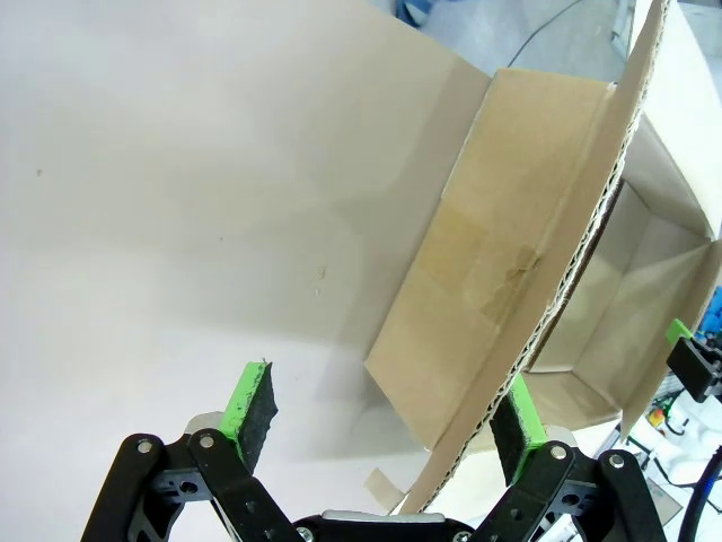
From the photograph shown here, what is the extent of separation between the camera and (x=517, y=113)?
0.23m

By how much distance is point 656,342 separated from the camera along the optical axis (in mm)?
397

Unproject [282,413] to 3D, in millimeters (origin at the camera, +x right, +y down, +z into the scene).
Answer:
(-65, 113, 321)

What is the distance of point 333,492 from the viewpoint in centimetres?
40.8

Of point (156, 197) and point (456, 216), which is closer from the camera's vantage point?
point (156, 197)

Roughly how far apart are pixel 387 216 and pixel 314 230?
5.4 cm

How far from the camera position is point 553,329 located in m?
0.43

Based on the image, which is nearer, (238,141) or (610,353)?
(238,141)

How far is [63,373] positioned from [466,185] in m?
0.31

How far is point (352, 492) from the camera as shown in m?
0.42

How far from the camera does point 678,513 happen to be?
1.58 meters

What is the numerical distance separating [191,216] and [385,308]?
162 millimetres

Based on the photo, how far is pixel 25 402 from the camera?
0.22m

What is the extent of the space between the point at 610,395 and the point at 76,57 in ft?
1.97

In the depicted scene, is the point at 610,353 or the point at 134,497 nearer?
the point at 134,497

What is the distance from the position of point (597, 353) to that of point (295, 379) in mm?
392

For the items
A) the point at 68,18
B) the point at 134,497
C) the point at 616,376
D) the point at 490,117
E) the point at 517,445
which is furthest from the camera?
the point at 616,376

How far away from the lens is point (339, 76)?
222 millimetres

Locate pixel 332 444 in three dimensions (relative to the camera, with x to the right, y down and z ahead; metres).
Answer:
(-0.027, 0.159, 0.366)

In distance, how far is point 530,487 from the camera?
79 mm

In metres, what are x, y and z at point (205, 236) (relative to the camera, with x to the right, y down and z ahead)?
(-0.093, -0.024, 0.232)

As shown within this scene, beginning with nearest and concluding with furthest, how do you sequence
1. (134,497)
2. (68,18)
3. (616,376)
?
(134,497)
(68,18)
(616,376)

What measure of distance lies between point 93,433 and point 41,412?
0.04 m
